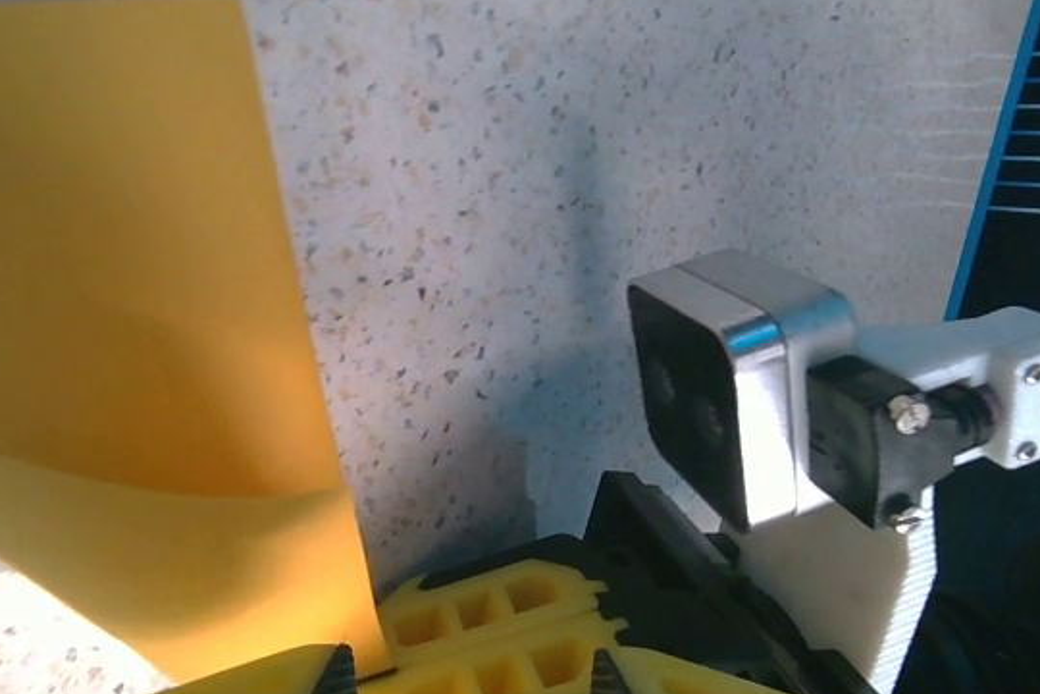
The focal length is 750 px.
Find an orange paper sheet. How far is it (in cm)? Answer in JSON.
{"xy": [83, 365], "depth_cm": 10.5}
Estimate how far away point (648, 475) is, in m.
0.245
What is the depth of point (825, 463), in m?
0.121
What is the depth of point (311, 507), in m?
0.127
